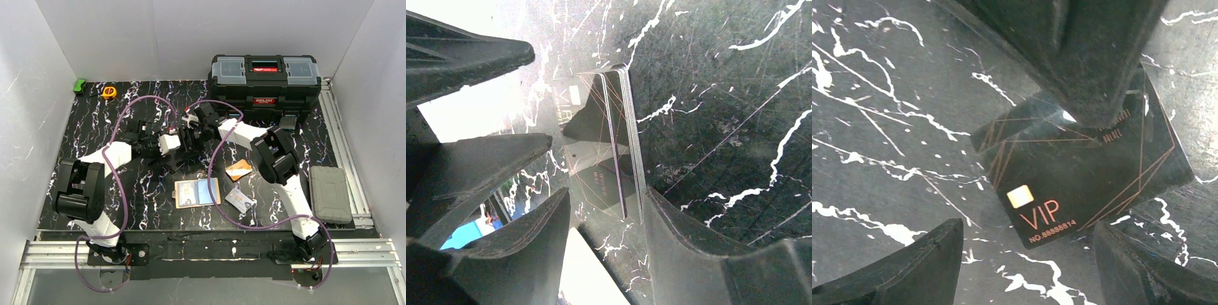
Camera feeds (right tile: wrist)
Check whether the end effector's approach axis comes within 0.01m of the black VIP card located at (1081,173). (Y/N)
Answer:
N.
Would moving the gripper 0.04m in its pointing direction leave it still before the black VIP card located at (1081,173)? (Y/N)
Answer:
N.
